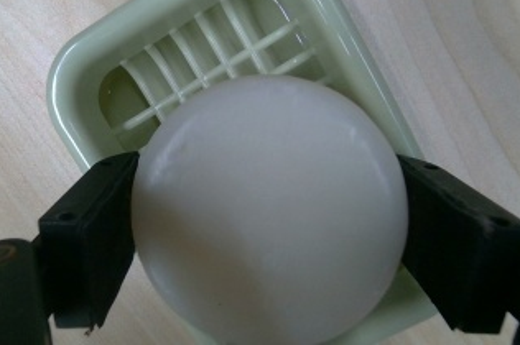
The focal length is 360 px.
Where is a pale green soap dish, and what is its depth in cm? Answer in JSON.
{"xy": [242, 15], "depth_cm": 10.8}
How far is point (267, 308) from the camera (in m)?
0.075
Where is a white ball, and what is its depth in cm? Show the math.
Location: (269, 194)
Edge pixels: (132, 211), (405, 211)
Size in pixels = 405 − 132 = 273 px
Real size ≈ 5.8 cm
Distance = focal length × real size / size in pixels = 360 × 5.8 / 273 = 7.6 cm
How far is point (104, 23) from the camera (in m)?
0.094
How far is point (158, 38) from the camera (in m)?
0.103
